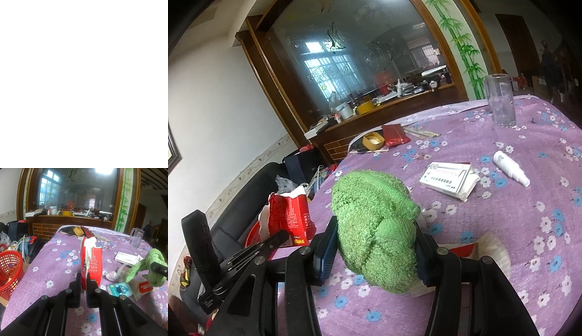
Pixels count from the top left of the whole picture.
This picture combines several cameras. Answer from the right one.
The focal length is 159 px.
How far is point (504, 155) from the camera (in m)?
0.223
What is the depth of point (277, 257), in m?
0.321
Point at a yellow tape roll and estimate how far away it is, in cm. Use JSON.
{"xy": [373, 141], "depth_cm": 55.6}
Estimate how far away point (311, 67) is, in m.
1.025
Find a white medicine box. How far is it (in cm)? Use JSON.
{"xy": [448, 178], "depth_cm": 24.5}
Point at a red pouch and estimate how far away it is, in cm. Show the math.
Pixel: (396, 134)
Opposite edges: (383, 137), (405, 132)
Size in pixels = sqrt((405 - 383)^2 + (137 - 132)^2) = 23 px
Physical size: about 7.9 cm
Depth = focal length * physical size / size in pixels = 159 * 7.9 / 23 = 54.6 cm
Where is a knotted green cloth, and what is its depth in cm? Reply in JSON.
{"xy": [375, 228], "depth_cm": 8.5}
